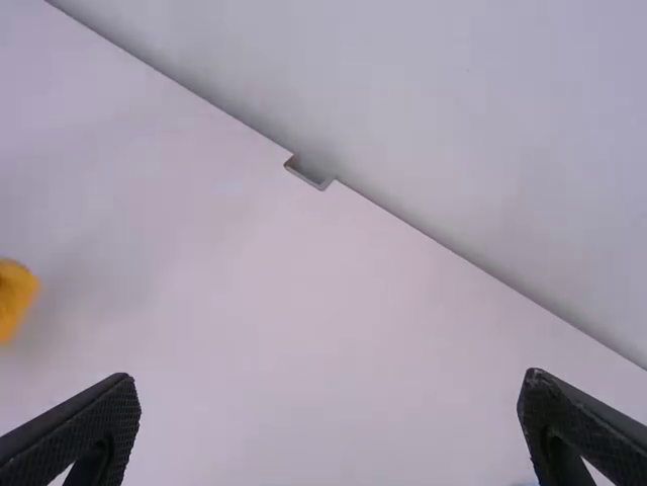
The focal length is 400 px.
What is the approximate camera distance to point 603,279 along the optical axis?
0.437 meters

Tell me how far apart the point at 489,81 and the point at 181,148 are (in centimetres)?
36.2

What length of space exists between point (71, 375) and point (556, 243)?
49.8 cm

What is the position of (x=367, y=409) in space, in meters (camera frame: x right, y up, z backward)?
(0.040, -0.152, -0.371)

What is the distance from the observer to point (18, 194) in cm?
41.3

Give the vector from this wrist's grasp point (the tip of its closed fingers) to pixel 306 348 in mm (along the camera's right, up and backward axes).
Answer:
(-18, -65, -296)

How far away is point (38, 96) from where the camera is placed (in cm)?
49.4

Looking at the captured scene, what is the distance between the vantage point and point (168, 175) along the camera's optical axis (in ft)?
1.544

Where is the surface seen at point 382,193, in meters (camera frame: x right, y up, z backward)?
(0.077, 0.071, -0.529)

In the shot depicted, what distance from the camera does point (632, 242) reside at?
0.394 meters

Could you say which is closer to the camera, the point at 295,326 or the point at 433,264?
the point at 295,326

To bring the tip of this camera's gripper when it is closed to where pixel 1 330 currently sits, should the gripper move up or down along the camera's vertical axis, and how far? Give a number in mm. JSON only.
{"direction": "down", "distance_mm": 23}

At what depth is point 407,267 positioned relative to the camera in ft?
1.555

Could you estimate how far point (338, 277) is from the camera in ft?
1.460

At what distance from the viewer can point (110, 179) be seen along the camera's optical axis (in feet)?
1.473

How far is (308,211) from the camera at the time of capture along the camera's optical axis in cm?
49.0

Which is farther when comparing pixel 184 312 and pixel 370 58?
pixel 370 58

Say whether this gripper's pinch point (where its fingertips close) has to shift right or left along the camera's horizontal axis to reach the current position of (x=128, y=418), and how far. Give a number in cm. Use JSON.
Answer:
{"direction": "left", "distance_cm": 4.6}

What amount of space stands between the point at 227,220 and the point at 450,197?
264mm

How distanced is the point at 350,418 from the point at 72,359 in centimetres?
25.0

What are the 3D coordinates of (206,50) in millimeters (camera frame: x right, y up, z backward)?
(-159, 266, -531)

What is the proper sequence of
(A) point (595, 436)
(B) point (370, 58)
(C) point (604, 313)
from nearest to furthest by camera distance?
(A) point (595, 436)
(B) point (370, 58)
(C) point (604, 313)

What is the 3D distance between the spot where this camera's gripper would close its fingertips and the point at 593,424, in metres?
0.053

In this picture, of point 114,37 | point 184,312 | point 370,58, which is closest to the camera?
point 184,312

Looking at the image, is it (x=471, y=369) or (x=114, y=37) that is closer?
(x=471, y=369)

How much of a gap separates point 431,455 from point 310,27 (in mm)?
451

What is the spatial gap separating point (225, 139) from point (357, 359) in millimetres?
330
